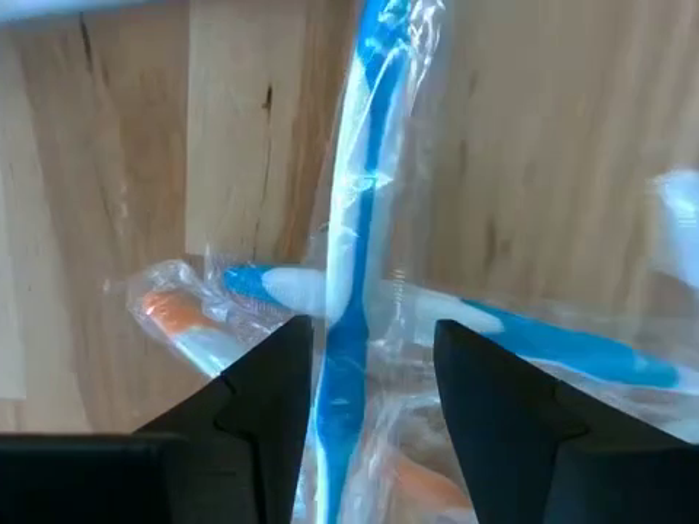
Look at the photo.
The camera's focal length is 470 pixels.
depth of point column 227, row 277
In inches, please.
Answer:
4.7 in
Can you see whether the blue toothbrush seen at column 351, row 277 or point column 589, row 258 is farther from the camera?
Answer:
Point column 589, row 258
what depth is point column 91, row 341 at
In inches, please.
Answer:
4.8 in
